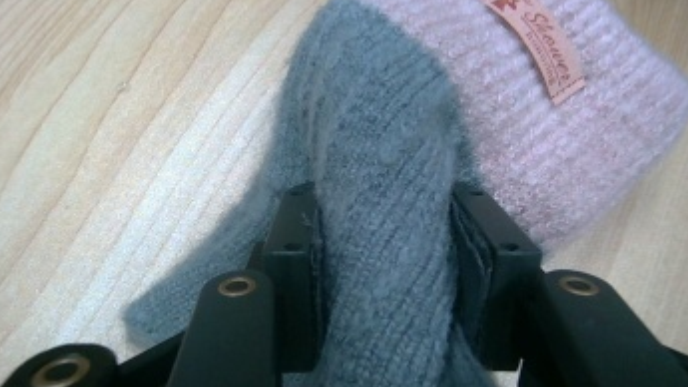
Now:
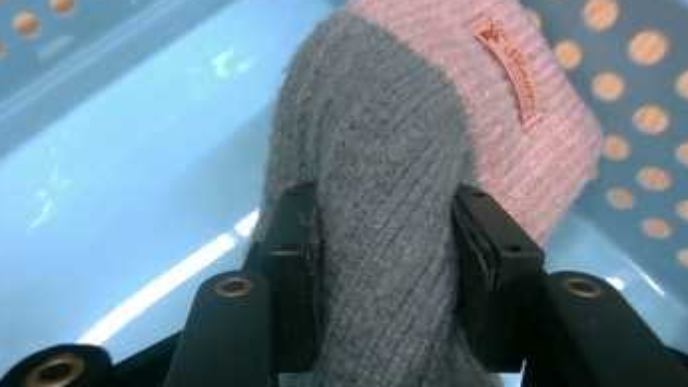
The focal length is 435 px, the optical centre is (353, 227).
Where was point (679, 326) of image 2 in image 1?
out of view
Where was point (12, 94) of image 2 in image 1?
out of view
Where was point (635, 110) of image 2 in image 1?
out of view
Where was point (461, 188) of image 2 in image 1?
moved
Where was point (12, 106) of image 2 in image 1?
out of view
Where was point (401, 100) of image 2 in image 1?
moved
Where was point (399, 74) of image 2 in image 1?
moved
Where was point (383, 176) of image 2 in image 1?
moved
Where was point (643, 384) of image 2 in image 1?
on the gripper
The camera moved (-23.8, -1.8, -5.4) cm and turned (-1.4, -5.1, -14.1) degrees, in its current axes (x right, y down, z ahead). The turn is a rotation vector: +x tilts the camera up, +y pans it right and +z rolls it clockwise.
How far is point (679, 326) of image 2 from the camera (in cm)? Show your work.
Match in image 1: out of view, so can't triangulate
Depth ≈ 15.8 cm
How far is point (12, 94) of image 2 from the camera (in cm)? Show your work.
Match in image 1: out of view, so can't triangulate
Depth ≈ 16.7 cm
